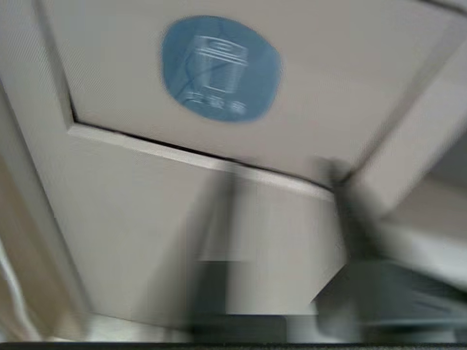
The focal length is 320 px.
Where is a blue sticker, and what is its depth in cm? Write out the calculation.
Pixel: (220, 61)
Opposite edges: (161, 54), (278, 83)
Span in the image = sqrt((278 - 161)^2 + (83 - 54)^2) = 121 px
Real span: about 9.6 cm
Distance from the camera = focal length * real span / span in the image = 320 * 9.6 / 121 = 25.4 cm
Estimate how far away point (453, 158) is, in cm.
54.8
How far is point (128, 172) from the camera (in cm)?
34.5
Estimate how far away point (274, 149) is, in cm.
32.0
